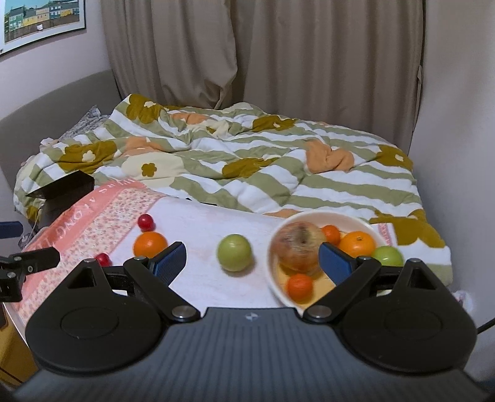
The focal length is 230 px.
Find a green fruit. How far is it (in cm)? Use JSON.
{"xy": [234, 253], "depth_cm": 30.8}
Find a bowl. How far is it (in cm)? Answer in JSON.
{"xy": [341, 221], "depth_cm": 37.2}
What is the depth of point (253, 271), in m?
0.328
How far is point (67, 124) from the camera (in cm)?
110.2
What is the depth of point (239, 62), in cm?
126.7
